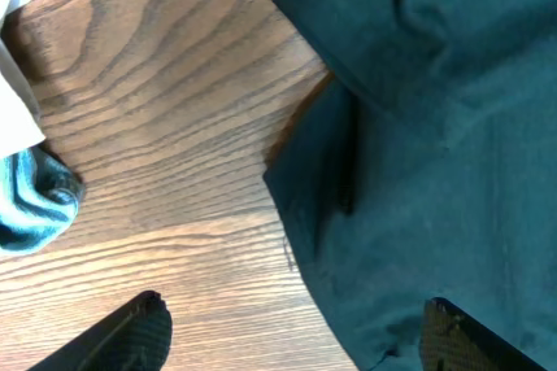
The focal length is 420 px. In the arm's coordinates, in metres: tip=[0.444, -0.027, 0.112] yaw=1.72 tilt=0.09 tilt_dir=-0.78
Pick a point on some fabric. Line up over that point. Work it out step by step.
Fabric: at (488, 175)
Going straight down, the gripper lands at: (312, 115)
Error right in the image ≈ 0.089 m
Error up in the image ≈ -0.029 m
Image right, in the arm's axes = (cos(yaw), sin(yaw)) = (cos(1.72), sin(1.72)) = (-0.149, 0.989)
Image up, in the arm's axes = (-sin(yaw), cos(yaw)) = (-0.989, -0.149)
Move = error right * image right + error up * image up = 0.089 * (-0.149, 0.989) + (-0.029) * (-0.989, -0.149) = (0.015, 0.092) m
New position = tip + move = (0.444, -0.027) + (0.015, 0.092) = (0.459, 0.065) m
Distance to move = sqrt(0.015^2 + 0.092^2) = 0.093 m
Lined up already (within 0.02 m)? 0.093 >= 0.02, so no
